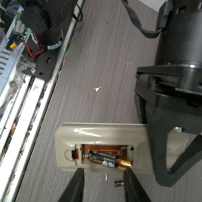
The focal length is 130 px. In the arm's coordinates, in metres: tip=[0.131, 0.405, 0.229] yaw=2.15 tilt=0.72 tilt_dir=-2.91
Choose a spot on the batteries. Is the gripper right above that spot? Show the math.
Batteries: pixel (108, 160)
Where the gripper would land: (94, 164)
Error right in the image ≈ 0.012 m
Error up in the image ≈ 0.003 m
Image right, in the arm's axes = (cos(yaw), sin(yaw)) = (cos(2.15), sin(2.15)) = (-0.547, 0.837)
Image up, in the arm's axes = (-sin(yaw), cos(yaw)) = (-0.837, -0.547)
Move = error right × image right + error up × image up = 0.012 × (-0.547, 0.837) + 0.003 × (-0.837, -0.547) = (-0.009, 0.008) m
New position = tip + move = (0.131, 0.405) + (-0.009, 0.008) = (0.122, 0.413) m
Length of the move = √((-0.009)² + 0.008²) = 0.012 m
Lined up (within 0.02 m)? 0.012 < 0.02, so yes
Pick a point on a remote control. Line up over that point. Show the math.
Remote control: pixel (98, 133)
Where the gripper would land: (94, 164)
Error right in the image ≈ 0.002 m
Error up in the image ≈ 0.026 m
Image right, in the arm's axes = (cos(yaw), sin(yaw)) = (cos(2.15), sin(2.15)) = (-0.547, 0.837)
Image up, in the arm's axes = (-sin(yaw), cos(yaw)) = (-0.837, -0.547)
Move = error right × image right + error up × image up = 0.002 × (-0.547, 0.837) + 0.026 × (-0.837, -0.547) = (-0.023, -0.013) m
New position = tip + move = (0.131, 0.405) + (-0.023, -0.013) = (0.108, 0.392) m
Length of the move = √((-0.023)² + (-0.013)²) = 0.026 m
Lined up before moving (within 0.02 m)? 0.026 ≥ 0.02, so no
